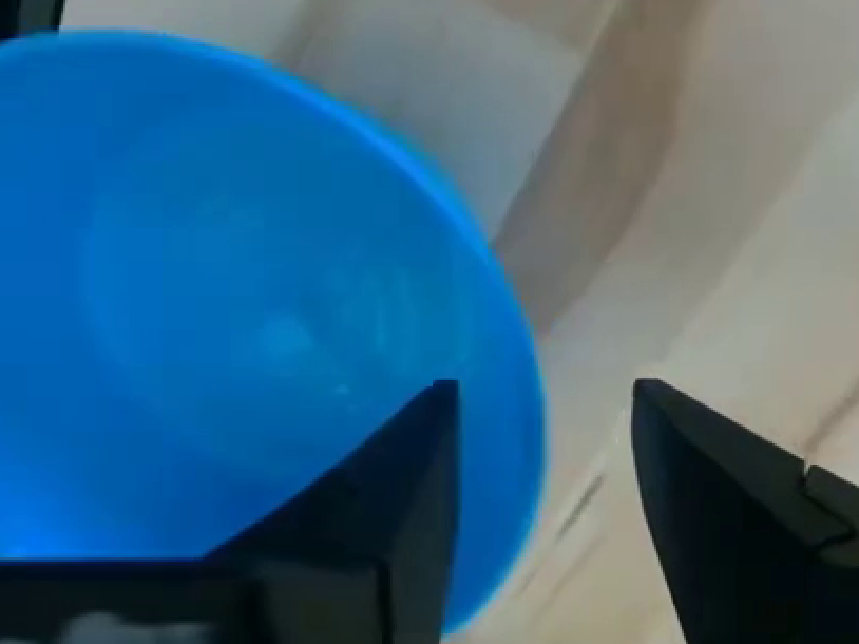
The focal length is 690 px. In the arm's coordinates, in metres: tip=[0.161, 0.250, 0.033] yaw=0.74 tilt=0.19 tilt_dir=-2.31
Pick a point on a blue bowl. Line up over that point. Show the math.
Blue bowl: at (165, 273)
Spot straight below the gripper: (583, 322)
Offset right in the image: about -0.089 m
Offset up in the image: about 0.008 m
Image right, in the arm's axes = (cos(yaw), sin(yaw)) = (cos(0.74), sin(0.74)) = (0.738, 0.674)
Image up, in the arm's axes = (-sin(yaw), cos(yaw)) = (-0.674, 0.738)
Move = offset right * image right + offset up * image up = -0.089 * (0.738, 0.674) + 0.008 * (-0.674, 0.738) = (-0.071, -0.054) m
Target = tip + move = (0.161, 0.250) + (-0.071, -0.054) = (0.090, 0.196) m
Length of the move = sqrt((-0.071)^2 + (-0.054)^2) = 0.089 m
Lined up already (within 0.02 m)? 0.089 >= 0.02, so no
